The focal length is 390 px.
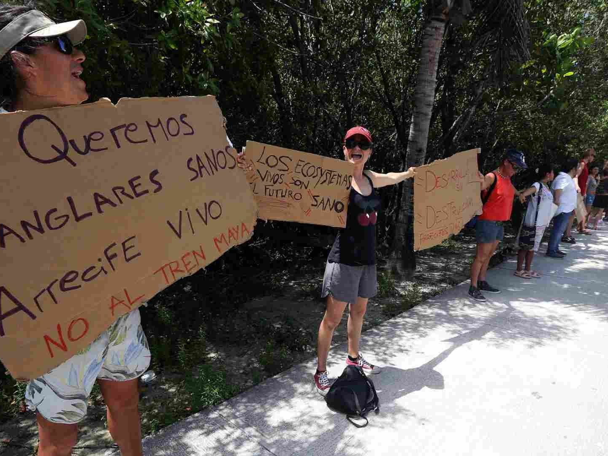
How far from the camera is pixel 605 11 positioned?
31.8ft

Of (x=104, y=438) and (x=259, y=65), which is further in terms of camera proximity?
(x=259, y=65)

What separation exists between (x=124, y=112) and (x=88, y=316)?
0.89 meters

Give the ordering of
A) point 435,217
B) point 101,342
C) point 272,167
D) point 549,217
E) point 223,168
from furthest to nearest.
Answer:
point 549,217
point 435,217
point 272,167
point 223,168
point 101,342

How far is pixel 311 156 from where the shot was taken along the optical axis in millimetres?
2894

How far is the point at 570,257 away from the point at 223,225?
7.51 m

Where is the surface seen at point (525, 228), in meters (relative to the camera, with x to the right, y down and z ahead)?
(3.28, 0.00, 5.75)

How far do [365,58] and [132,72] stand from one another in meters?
3.78

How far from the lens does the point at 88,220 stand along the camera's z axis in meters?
1.61

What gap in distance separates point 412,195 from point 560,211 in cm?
301

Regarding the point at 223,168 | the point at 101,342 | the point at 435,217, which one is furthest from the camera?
the point at 435,217

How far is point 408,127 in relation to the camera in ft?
23.8

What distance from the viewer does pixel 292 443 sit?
2454 mm

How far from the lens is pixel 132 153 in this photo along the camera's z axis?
1.80 meters

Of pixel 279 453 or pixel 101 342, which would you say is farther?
pixel 279 453

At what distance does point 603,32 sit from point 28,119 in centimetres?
1257

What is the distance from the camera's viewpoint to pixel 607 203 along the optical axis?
10490 millimetres

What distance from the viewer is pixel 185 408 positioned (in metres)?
2.80

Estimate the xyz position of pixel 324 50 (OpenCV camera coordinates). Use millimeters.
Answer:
(312, -2626, 5814)

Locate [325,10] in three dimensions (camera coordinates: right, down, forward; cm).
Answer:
(30, -298, 540)

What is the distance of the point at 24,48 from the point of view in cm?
139

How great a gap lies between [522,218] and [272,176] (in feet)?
15.0

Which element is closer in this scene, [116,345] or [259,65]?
[116,345]
